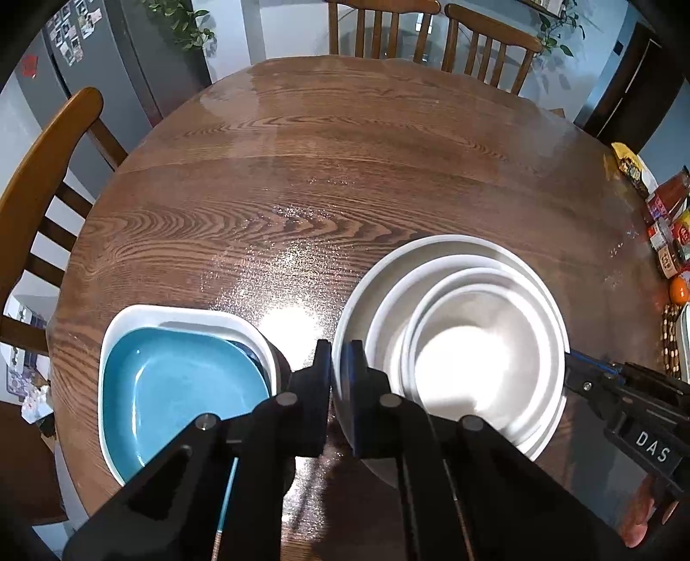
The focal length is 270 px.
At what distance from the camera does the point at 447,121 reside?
28.3cm

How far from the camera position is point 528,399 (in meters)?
0.112

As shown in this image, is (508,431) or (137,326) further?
(137,326)

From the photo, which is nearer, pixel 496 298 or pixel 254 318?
pixel 496 298

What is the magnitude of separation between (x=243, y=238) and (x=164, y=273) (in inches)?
3.12

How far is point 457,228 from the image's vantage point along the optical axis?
213mm

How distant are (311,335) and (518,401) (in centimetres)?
13.8

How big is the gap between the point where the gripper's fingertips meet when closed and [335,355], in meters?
0.016

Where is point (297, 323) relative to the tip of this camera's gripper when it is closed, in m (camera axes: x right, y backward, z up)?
(-0.033, -0.046, 0.006)

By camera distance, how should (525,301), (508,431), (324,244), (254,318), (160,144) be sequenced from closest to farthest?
1. (508,431)
2. (525,301)
3. (254,318)
4. (324,244)
5. (160,144)

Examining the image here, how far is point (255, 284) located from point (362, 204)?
110 millimetres

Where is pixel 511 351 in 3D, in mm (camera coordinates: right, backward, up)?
(98, -132, -41)

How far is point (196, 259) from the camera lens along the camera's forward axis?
0.194 m

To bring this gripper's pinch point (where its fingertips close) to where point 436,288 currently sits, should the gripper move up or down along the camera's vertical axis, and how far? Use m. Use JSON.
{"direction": "up", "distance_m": 0.032}

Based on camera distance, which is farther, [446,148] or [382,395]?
[446,148]

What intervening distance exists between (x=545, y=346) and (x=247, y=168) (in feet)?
0.943

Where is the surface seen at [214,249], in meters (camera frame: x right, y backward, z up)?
(-0.108, -0.198, 0.027)

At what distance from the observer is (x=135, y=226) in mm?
207

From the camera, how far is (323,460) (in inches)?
5.56

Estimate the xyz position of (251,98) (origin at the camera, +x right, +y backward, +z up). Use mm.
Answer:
(-138, -297, 266)

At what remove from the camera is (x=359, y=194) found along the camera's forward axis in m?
0.223

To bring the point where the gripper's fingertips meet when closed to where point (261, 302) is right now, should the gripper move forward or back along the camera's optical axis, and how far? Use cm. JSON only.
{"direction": "forward", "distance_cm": 5.1}

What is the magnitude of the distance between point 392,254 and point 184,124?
36.1 cm

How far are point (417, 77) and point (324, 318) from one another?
0.430 meters

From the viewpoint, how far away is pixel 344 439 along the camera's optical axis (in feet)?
0.484

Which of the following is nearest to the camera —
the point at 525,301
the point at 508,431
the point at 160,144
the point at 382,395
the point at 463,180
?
the point at 382,395

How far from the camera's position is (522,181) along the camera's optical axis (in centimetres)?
24.8
